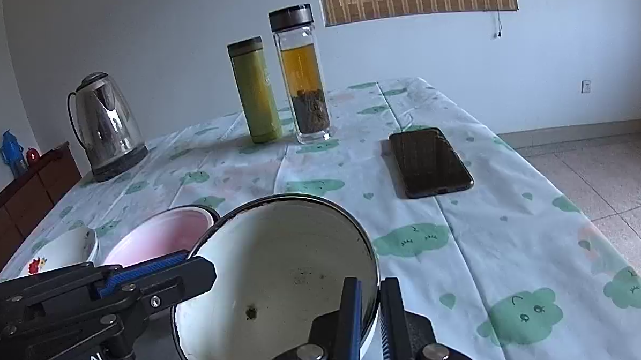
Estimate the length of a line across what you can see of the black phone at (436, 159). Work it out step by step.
Actual span ≈ 7.5 cm
Edges: (398, 167), (458, 156)
Span in the image = √((458 − 398)² + (167 − 156)²) = 61 px
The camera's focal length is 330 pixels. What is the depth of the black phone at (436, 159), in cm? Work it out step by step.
Distance = focal length × actual span ÷ span in the image = 330 × 7.5 ÷ 61 = 40.6 cm
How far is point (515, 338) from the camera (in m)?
0.188
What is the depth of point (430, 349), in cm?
7.9
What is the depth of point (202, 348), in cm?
13.4
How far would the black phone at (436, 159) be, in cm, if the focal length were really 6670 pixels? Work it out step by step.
Distance = focal length × actual span ÷ span in the image = 6670 × 7.5 ÷ 61 = 820.1 cm
